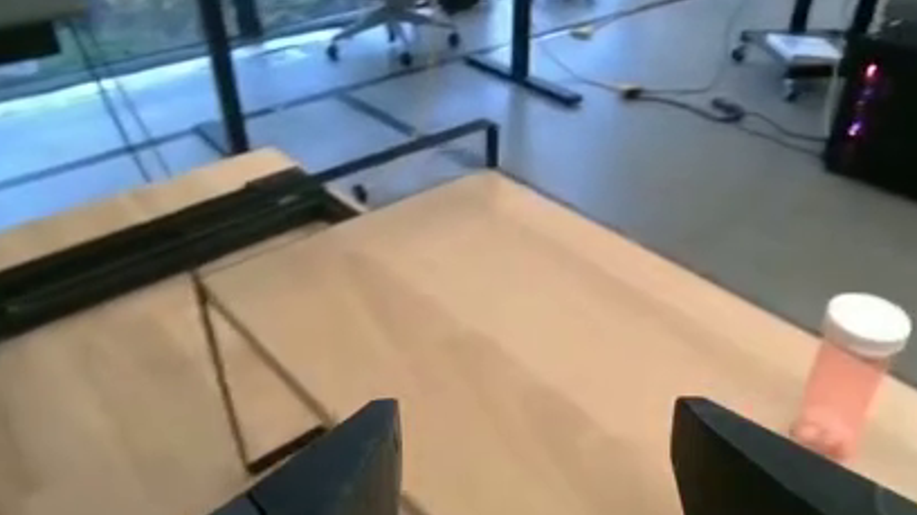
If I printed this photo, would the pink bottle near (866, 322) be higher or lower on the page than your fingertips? In the photo, the pink bottle near (866, 322) appears higher than the fingertips.
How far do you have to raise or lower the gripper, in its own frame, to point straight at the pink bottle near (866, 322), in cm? The gripper should go 3.8 centimetres down.
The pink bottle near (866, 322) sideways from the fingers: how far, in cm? 12.1 centimetres right, approximately.
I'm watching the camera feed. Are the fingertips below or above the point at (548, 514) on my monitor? The fingertips appear above the point at (548, 514) in the shot.
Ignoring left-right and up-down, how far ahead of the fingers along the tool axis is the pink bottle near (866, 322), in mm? 133 millimetres ahead.
